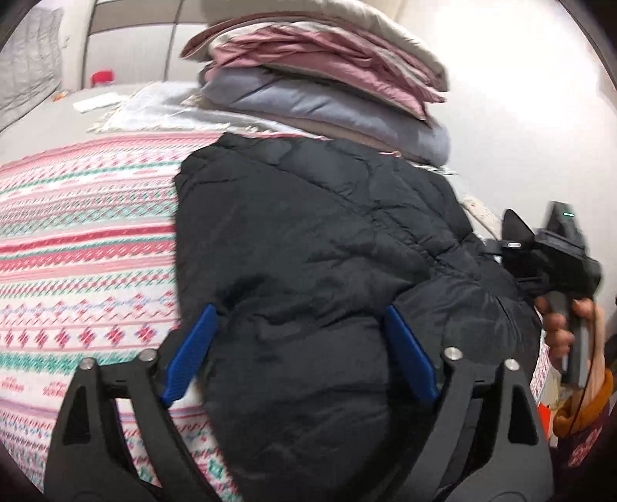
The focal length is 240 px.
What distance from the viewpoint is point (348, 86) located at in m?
0.532

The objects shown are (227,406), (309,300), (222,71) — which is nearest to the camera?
(227,406)

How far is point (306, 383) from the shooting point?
0.099 metres

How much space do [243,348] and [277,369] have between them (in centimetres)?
2.0

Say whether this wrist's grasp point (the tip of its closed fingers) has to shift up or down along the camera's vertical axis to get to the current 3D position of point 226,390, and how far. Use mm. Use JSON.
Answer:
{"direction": "down", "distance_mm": 33}

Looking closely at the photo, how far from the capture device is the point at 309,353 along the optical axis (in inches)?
4.34

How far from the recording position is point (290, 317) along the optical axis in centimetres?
12.1

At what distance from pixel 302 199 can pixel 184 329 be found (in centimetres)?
11.7

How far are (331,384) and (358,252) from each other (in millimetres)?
81

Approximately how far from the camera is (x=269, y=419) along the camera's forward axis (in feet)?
0.278

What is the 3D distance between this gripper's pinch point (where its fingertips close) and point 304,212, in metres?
0.065

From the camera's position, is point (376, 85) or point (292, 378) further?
point (376, 85)

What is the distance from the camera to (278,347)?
0.111m

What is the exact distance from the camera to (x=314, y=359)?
0.108 metres

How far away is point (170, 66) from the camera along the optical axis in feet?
4.041

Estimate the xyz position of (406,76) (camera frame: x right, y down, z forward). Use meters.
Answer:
(0.311, -0.496, 0.508)

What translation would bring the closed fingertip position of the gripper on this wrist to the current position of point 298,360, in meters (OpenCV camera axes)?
(-0.001, 0.021, -0.023)

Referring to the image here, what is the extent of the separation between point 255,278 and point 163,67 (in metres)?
2.051

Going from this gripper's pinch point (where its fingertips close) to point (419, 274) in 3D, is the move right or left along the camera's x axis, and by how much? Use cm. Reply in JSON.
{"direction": "right", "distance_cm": 8.1}

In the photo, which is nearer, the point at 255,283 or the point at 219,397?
the point at 219,397

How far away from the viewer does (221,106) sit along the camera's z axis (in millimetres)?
505

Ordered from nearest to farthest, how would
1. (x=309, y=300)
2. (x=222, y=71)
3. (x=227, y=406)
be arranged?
(x=227, y=406) → (x=309, y=300) → (x=222, y=71)

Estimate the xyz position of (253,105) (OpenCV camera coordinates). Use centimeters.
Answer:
(-11.6, -35.0, 50.8)

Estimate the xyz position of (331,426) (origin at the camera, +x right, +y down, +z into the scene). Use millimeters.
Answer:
(14, 78, 81)

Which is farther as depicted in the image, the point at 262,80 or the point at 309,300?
the point at 262,80

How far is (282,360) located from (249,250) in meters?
0.068

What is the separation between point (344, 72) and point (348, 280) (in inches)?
22.90
